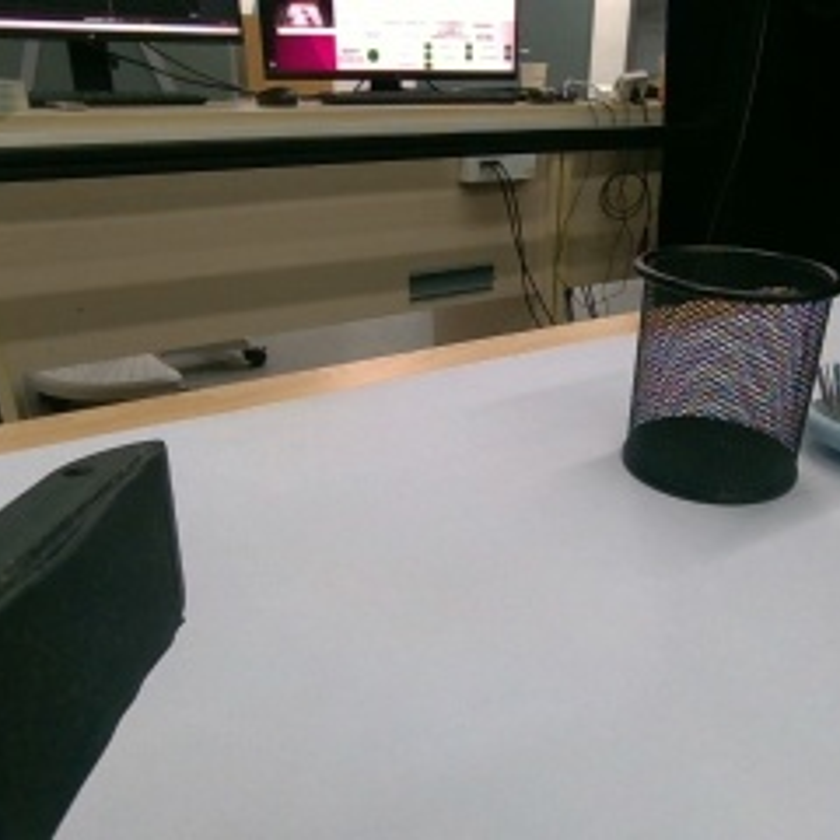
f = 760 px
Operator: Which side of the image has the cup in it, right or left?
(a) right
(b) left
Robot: a
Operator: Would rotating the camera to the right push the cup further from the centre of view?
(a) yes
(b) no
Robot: b
